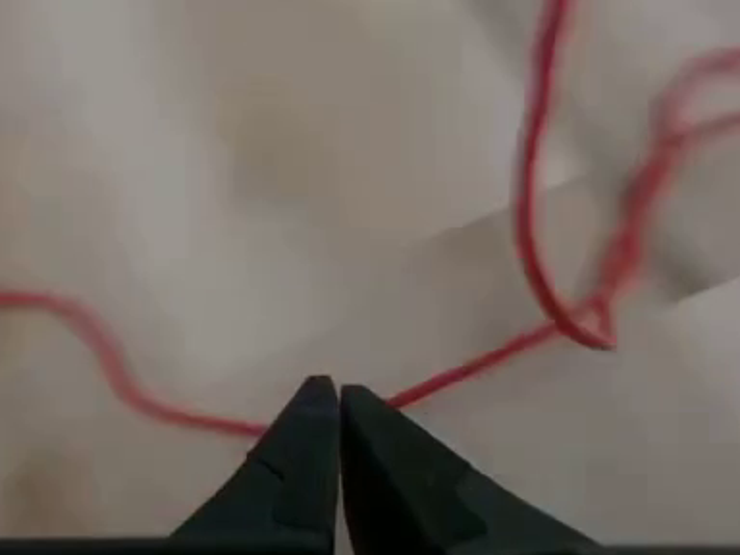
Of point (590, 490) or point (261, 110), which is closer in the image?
point (590, 490)

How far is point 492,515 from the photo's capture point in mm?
64

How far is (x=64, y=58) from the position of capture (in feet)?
0.460

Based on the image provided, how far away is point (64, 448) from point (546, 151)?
0.376 feet

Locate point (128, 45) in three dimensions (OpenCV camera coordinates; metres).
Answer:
(-0.057, -0.055, 0.142)

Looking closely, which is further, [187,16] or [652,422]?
[187,16]

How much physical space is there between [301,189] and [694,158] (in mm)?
81

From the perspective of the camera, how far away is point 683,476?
118 millimetres

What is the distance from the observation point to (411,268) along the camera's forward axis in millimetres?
128

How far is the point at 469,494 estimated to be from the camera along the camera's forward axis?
6.9 cm

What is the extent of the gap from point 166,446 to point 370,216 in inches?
2.41

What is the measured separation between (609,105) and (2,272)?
0.440ft

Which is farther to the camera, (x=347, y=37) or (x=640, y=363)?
(x=347, y=37)

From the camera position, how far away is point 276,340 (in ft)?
0.399

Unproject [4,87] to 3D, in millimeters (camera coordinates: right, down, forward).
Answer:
(-86, -45, 137)

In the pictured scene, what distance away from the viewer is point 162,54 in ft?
0.465

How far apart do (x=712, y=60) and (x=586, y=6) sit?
29mm

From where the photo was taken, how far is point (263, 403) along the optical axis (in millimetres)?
117

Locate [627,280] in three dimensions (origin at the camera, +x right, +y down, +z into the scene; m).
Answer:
(0.049, 0.001, 0.129)

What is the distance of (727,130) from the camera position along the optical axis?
141 mm

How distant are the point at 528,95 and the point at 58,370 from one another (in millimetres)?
115
